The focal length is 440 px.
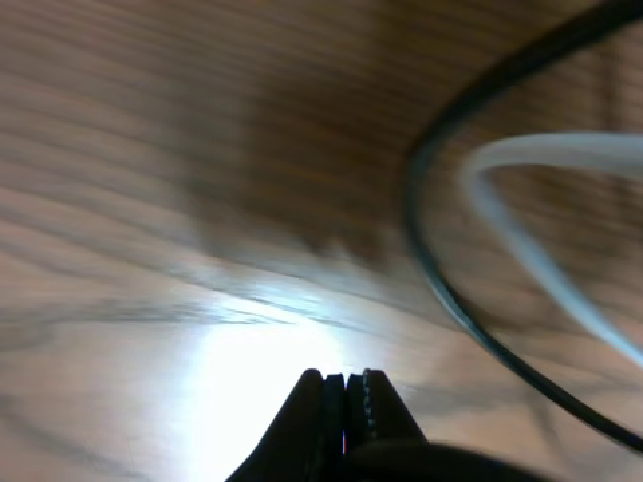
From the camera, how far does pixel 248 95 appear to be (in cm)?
11.1

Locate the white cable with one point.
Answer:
(611, 145)

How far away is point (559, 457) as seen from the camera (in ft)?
0.482

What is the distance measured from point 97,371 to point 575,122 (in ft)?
0.507

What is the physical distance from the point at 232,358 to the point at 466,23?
11.3cm

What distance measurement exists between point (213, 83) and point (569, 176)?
0.100 metres

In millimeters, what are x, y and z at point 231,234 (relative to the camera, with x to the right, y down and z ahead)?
(-25, -2, 121)

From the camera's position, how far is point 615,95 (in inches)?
4.44

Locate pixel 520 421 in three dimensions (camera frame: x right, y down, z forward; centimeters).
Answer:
(6.7, 6.1, 14.2)

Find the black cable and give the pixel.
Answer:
[413, 200]

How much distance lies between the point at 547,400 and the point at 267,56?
13.6cm

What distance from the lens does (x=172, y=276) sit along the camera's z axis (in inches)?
4.89

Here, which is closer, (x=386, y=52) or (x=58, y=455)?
(x=386, y=52)

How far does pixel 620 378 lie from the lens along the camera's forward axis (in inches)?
5.44

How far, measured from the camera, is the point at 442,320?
130 millimetres

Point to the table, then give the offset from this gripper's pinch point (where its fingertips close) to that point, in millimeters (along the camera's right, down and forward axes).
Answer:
[99,228], offset (-64, -37, 25)

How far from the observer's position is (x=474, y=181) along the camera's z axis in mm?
119

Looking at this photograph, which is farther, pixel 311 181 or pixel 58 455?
pixel 58 455

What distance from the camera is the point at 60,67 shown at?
0.355ft
